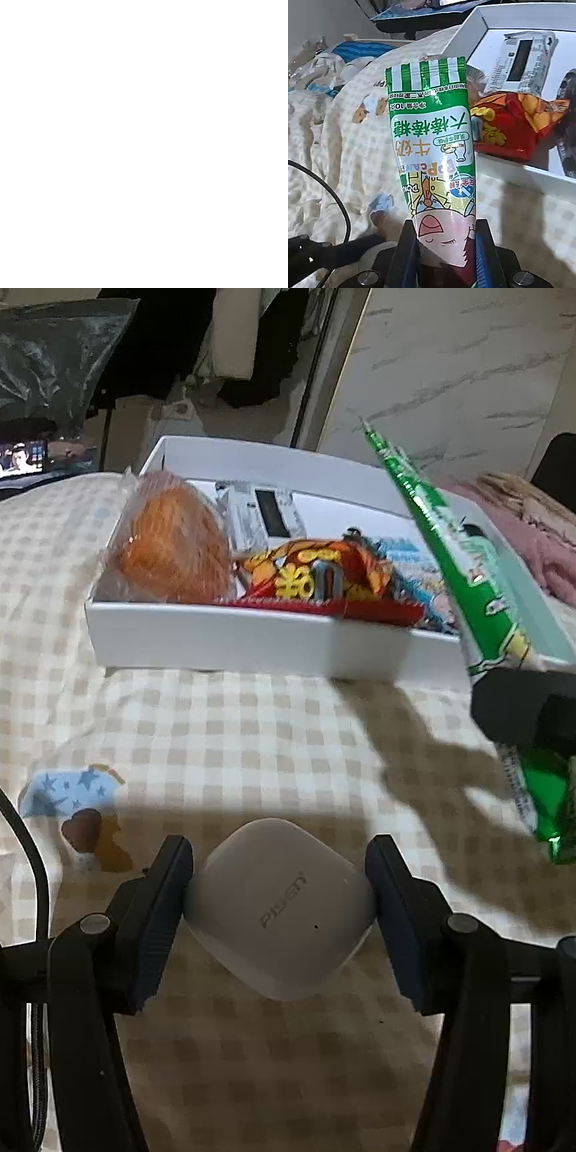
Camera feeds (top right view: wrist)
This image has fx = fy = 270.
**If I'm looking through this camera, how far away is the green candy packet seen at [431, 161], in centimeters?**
Its depth is about 10.5 cm.

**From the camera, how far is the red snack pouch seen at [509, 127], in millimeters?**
It's about 172 mm away.

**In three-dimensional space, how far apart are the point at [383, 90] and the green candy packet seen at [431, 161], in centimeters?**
Estimated: 28.4 cm.

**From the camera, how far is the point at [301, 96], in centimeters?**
Around 58.4 cm.

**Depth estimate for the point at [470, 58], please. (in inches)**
12.0 in, roughly.

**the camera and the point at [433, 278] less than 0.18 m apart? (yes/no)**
Yes.

